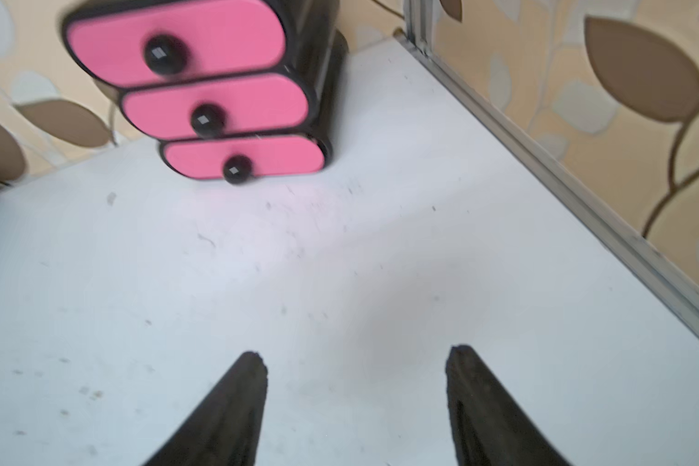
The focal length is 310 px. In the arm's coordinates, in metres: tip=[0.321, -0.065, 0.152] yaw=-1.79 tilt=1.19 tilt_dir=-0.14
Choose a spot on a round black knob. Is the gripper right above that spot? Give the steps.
Round black knob: at (166, 54)
Where the gripper would land: (390, 429)
Error right in the image ≈ -0.134 m
Error up in the image ≈ 0.194 m
Image right, in the arm's axes = (cos(yaw), sin(yaw)) = (cos(-1.79), sin(-1.79)) = (-0.217, -0.976)
Image up, in the arm's axes = (-sin(yaw), cos(yaw)) = (0.976, -0.217)
Move = error right × image right + error up × image up = -0.134 × (-0.217, -0.976) + 0.194 × (0.976, -0.217) = (0.218, 0.089) m
Goal = tip + move = (0.321, -0.065) + (0.218, 0.089) = (0.539, 0.024) m
Distance to move = √(0.218² + 0.089²) = 0.235 m
Lined up (within 0.02 m)? 0.235 ≥ 0.02, so no
